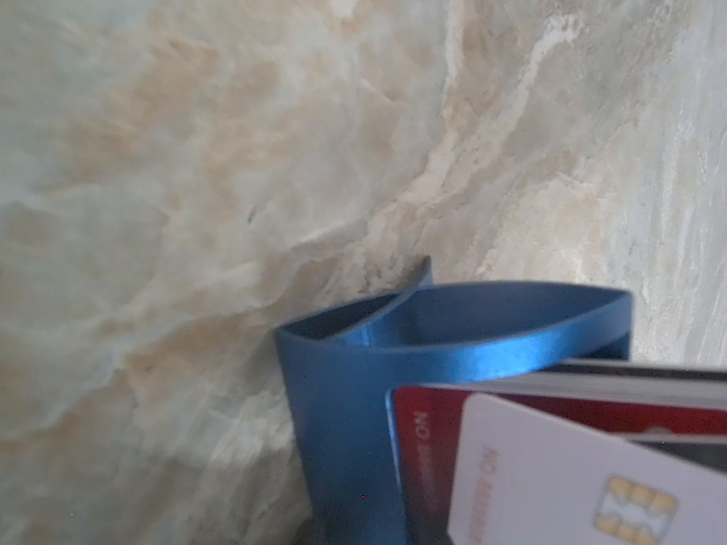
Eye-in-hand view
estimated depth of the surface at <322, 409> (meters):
0.079
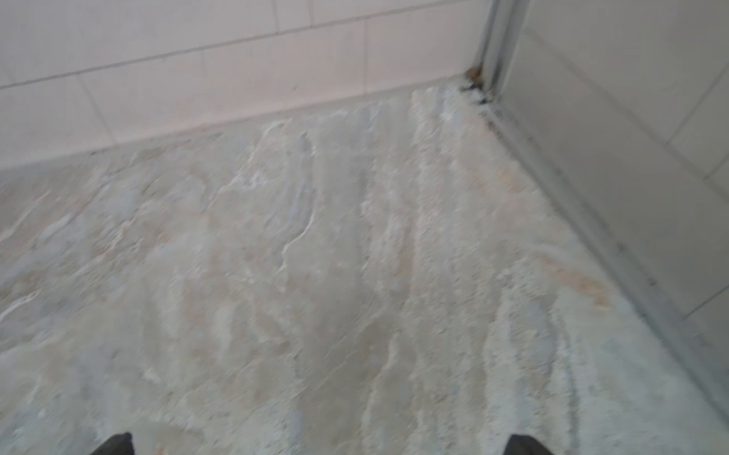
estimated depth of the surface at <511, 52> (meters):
0.462
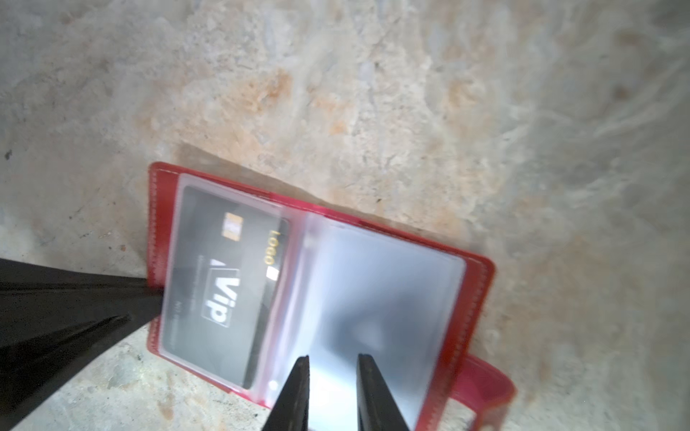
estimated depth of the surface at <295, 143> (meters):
0.116
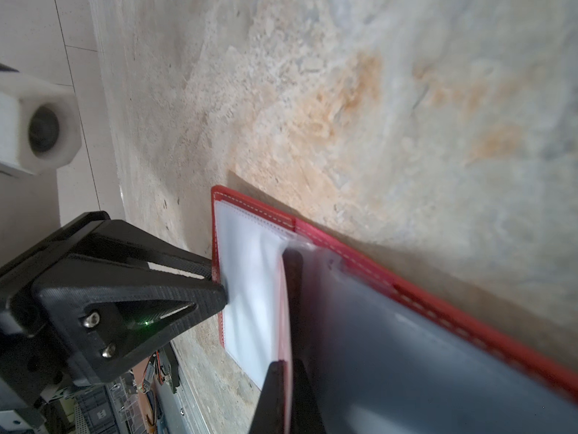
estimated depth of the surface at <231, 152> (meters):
0.129
